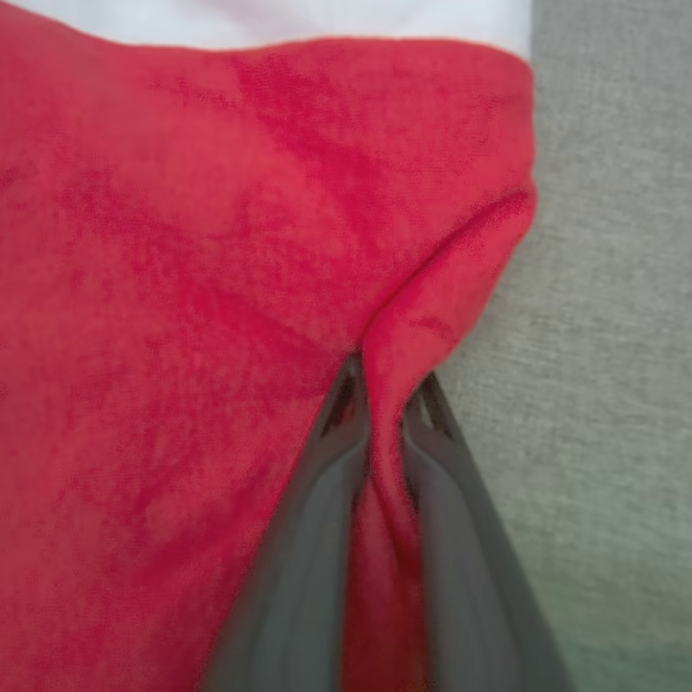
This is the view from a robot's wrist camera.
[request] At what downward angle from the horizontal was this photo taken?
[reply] roughly 75 deg
